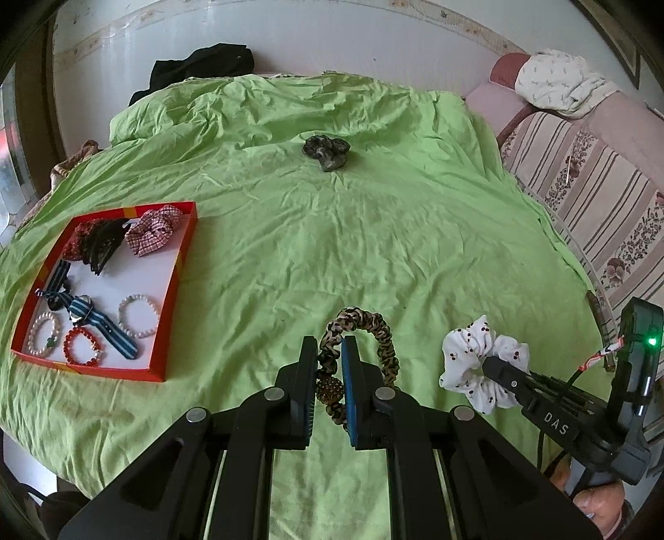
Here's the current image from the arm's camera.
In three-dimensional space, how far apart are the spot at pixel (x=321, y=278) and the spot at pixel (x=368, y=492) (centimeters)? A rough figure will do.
23 centimeters
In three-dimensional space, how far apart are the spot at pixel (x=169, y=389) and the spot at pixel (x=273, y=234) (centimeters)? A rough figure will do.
23 centimeters
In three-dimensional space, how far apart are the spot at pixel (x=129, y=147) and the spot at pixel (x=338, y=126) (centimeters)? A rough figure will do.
55 centimeters
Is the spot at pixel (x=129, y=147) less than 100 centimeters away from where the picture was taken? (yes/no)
yes
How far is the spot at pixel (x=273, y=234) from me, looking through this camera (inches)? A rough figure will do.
13 inches
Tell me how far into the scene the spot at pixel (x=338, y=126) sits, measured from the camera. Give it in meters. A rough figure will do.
0.53 meters
